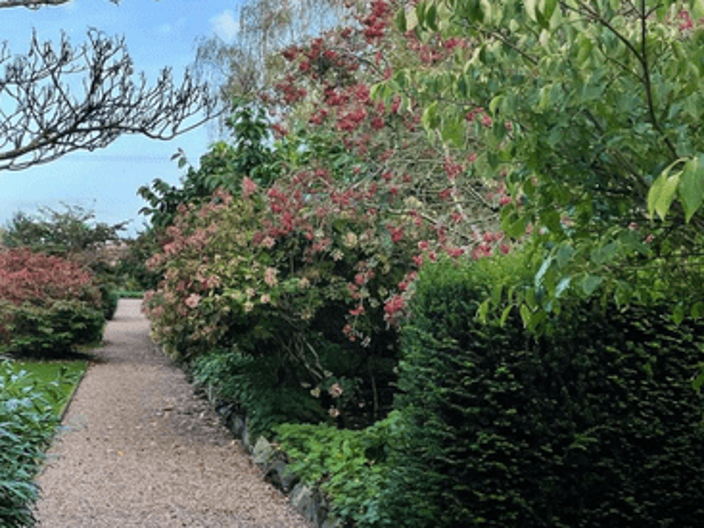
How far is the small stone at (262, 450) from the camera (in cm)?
847.3
